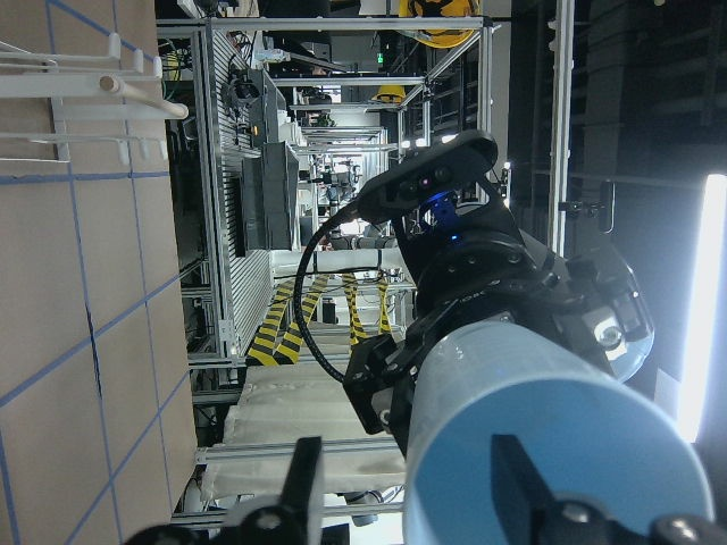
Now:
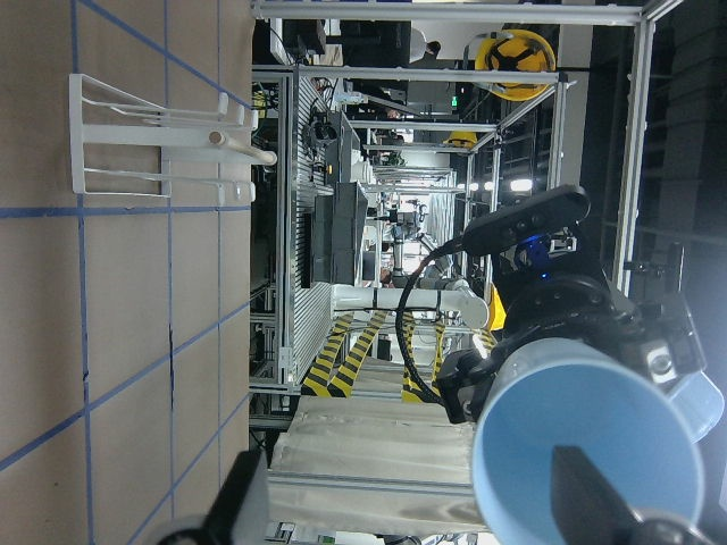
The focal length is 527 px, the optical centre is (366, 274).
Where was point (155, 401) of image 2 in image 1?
[78, 389]
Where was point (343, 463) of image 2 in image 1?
[297, 430]
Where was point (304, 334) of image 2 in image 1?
[244, 304]
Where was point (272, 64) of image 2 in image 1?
[181, 18]
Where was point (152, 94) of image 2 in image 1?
[33, 43]
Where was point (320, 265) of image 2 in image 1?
[254, 231]
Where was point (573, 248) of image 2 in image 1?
moved
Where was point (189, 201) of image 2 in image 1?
[94, 167]
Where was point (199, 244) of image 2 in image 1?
[112, 215]
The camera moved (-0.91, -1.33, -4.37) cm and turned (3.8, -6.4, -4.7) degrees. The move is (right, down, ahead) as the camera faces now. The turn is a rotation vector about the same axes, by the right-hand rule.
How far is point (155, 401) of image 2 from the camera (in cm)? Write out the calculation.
Same point in image 1: (78, 389)
Lens distortion: small
Without the rotation = (78, 389) rotated by (-3.8, 6.4, 4.7) degrees = (137, 398)
Disparity in x = 137 − 155 = -18 px
Pixels from centre = 137 − 366 = -229 px
Depth = (focal length × move right − pixels from centre × move ahead) / disparity = (527 × (-0.91) − (-229) × (-4.37)) / (-18) = (-479.57 − 1000.73) / (-18) = -1480.3 / (-18) = 82.2 cm
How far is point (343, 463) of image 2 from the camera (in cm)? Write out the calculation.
Same point in image 1: (297, 430)
Lens distortion: small
Without the rotation = (297, 430) rotated by (-3.8, 6.4, 4.7) degrees = (341, 463)
Disparity in x = 341 − 343 = -2 px, too small to triangulate
Depth ≈ 259.0 cm
